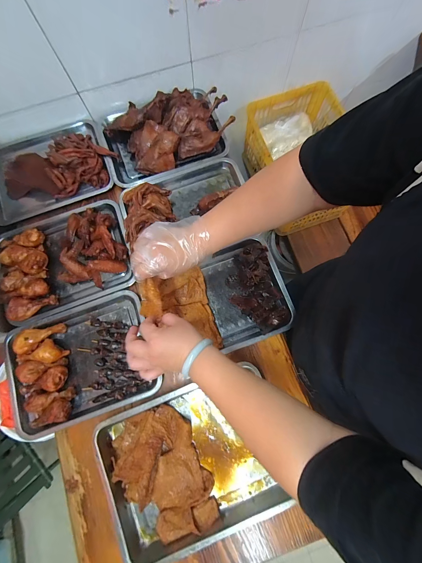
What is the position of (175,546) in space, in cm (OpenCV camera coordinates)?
(-7.3, 53.8, 48.0)

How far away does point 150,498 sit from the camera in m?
0.509

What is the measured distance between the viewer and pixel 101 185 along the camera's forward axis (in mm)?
674

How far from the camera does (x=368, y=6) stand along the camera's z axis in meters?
0.736

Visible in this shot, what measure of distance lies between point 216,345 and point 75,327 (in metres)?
0.362

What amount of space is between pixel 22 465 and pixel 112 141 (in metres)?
1.347

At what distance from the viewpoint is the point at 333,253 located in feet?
3.122

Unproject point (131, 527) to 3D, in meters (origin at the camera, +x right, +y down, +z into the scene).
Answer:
(-0.172, 0.531, 0.510)

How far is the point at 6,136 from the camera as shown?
2.245ft

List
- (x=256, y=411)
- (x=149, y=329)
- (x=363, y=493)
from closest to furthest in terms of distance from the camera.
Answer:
(x=363, y=493) < (x=256, y=411) < (x=149, y=329)

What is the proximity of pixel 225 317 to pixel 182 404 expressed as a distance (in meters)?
0.230

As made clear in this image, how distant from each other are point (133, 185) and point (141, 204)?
0.104 meters

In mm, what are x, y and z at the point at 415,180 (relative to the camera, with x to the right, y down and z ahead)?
(190, -94, 219)

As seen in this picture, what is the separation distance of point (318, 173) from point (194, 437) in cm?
58.1

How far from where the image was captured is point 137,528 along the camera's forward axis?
0.515 m

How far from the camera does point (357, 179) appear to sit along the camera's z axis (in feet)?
0.912

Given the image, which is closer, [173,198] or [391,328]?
[391,328]

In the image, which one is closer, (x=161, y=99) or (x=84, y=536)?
(x=84, y=536)

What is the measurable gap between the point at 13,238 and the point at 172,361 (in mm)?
576

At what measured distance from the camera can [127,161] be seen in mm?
720

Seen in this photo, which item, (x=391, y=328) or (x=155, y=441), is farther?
(x=155, y=441)

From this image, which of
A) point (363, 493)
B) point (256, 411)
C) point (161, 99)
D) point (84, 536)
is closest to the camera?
point (363, 493)

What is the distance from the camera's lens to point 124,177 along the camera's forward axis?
684 mm
